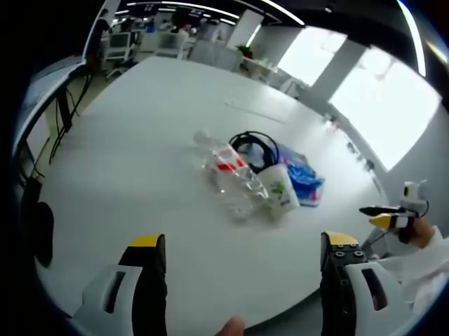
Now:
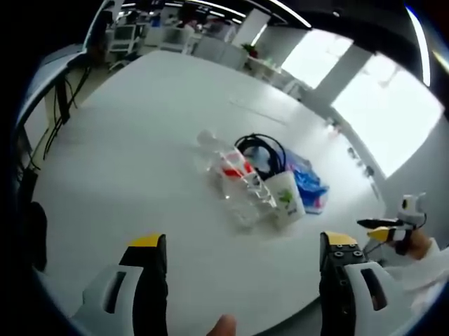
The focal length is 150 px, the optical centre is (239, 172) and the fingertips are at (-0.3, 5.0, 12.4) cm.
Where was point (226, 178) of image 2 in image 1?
[220, 173]
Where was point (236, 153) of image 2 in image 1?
[229, 149]
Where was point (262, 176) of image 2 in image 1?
[255, 170]
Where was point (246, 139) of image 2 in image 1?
[240, 137]
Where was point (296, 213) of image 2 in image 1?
[289, 203]
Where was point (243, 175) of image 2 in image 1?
[235, 169]
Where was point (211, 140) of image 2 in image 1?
[206, 139]
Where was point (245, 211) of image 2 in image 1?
[240, 204]
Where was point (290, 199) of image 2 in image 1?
[282, 191]
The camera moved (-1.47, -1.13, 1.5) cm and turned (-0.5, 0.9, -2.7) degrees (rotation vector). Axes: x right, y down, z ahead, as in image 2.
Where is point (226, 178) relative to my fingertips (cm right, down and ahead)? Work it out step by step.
Same point in image 1: (220, 173)
Lens distortion: small
Corrected for the turn = (220, 173) rotated by (0.5, -0.9, 2.7) degrees = (218, 171)
Shift in x = 218 − 226 = -8 px, too small to triangulate
Depth ≈ 21.0 cm
Right of the camera = (x − centre x) × depth ÷ focal length = (226 − 239) × 21.0 ÷ 150 = -1.8 cm
Down from the camera = (y − centre y) × depth ÷ focal length = (178 − 172) × 21.0 ÷ 150 = 0.8 cm
Offset = (right, down, depth) − fingertips = (-1.8, 0.8, 21.0) − (-0.3, 5.0, 12.4) = (-1.5, -4.2, 8.6) cm
Between the fingers? no
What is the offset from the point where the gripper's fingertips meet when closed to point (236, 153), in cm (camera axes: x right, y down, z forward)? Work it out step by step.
Same point in image 1: (229, 149)
Lens distortion: small
Corrected for the turn = (229, 149) rotated by (0.5, -0.9, 2.7) degrees = (228, 147)
Shift in x = 228 − 236 = -8 px, too small to triangulate
Depth ≈ 22.6 cm
Right of the camera = (x − centre x) × depth ÷ focal length = (236 − 239) × 22.6 ÷ 150 = -0.5 cm
Down from the camera = (y − centre y) × depth ÷ focal length = (153 − 172) × 22.6 ÷ 150 = -2.9 cm
Offset = (right, down, depth) − fingertips = (-0.5, -2.9, 22.6) − (-0.3, 5.0, 12.4) = (-0.2, -7.9, 10.2) cm
Between the fingers? no
